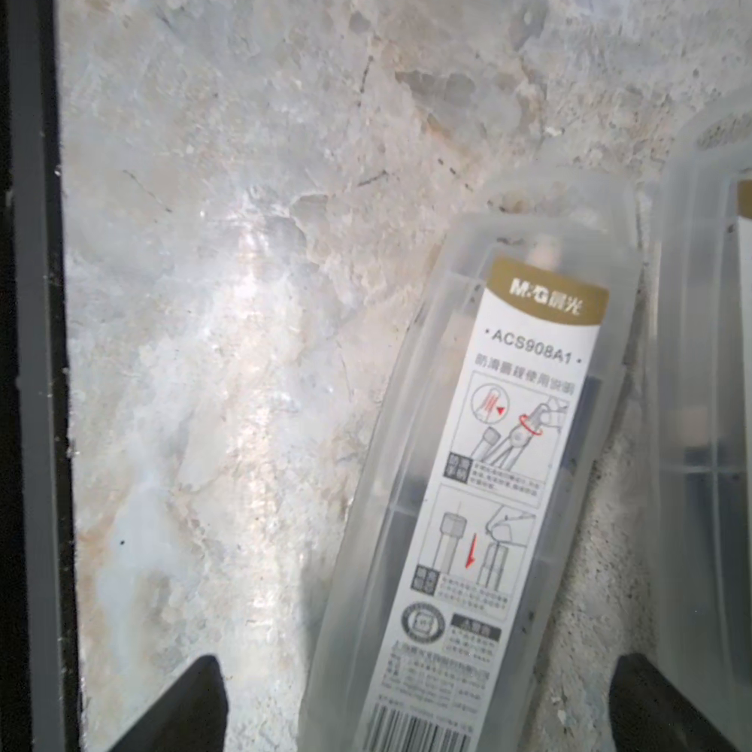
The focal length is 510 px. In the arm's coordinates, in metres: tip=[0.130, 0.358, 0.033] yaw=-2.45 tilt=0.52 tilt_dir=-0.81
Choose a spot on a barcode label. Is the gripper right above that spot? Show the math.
Barcode label: pixel (416, 744)
Spot straight below the gripper: (412, 658)
Gap right in the image ~ 0.001 m
Gap up in the image ~ -0.018 m
Image right, in the arm's axes = (cos(yaw), sin(yaw)) = (cos(-2.45), sin(-2.45)) = (-0.770, -0.638)
Image up, in the arm's axes = (-sin(yaw), cos(yaw)) = (0.638, -0.770)
Move = gap right * image right + gap up * image up = 0.001 * (-0.770, -0.638) + (-0.018) * (0.638, -0.770) = (-0.012, 0.013) m
New position = tip + move = (0.130, 0.358) + (-0.012, 0.013) = (0.118, 0.371) m
Length of the move = sqrt((-0.012)**2 + 0.013**2) = 0.018 m
Lined up (within 0.02 m)? 0.018 < 0.02, so yes
